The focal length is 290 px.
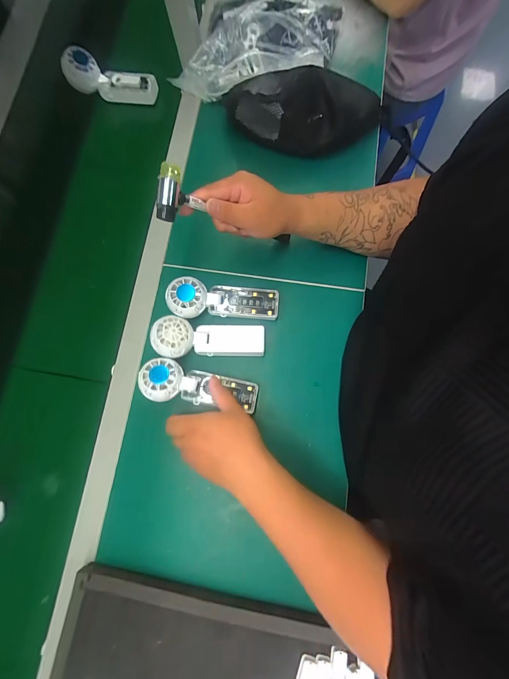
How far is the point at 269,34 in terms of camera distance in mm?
515

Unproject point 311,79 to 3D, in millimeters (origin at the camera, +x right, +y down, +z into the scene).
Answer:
(89, -410, 451)

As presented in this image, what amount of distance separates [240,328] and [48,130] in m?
1.138

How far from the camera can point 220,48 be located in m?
0.507

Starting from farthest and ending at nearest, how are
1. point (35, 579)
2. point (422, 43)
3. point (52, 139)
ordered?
point (52, 139), point (422, 43), point (35, 579)

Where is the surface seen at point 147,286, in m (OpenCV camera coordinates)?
(-0.201, -0.099, 0.536)

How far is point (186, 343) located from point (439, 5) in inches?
35.60

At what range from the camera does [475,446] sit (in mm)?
188

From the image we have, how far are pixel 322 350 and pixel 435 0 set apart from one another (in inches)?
31.49

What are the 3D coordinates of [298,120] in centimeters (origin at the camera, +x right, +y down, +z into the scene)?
(7.1, -35.3, 46.0)

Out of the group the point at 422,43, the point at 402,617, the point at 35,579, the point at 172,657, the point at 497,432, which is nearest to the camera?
the point at 497,432

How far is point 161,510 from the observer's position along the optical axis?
0.543 metres

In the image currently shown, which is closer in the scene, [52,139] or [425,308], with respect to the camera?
[425,308]

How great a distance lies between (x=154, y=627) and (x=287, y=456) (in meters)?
0.285

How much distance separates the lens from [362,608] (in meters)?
0.276

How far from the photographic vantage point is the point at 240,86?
46.8 cm

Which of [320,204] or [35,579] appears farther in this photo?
[35,579]

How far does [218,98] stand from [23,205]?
1.047 meters

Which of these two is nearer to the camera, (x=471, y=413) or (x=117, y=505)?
(x=471, y=413)

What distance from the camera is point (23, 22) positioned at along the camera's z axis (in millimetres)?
911

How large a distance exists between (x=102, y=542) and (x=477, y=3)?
128.7 cm

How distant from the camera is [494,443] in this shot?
0.180 metres

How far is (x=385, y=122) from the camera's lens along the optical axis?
536 millimetres
